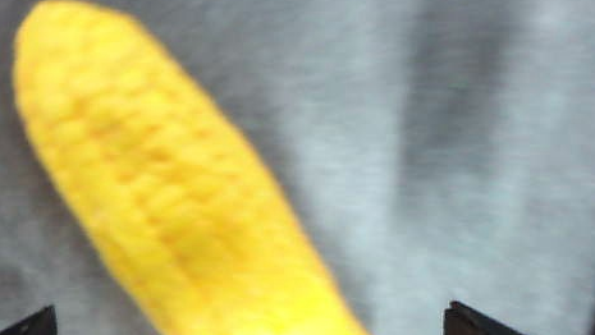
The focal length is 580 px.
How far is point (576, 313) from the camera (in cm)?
19.5
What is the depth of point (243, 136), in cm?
14.9
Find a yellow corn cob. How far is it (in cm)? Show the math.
Location: (182, 211)
Edge pixels: (139, 304), (289, 205)
Span in pixels = √((289 - 139)² + (304 - 205)²) = 180 px
True span ≈ 3.8 cm
Depth = focal length × true span / span in pixels = 580 × 3.8 / 180 = 12.2 cm
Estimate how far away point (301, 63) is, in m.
0.150
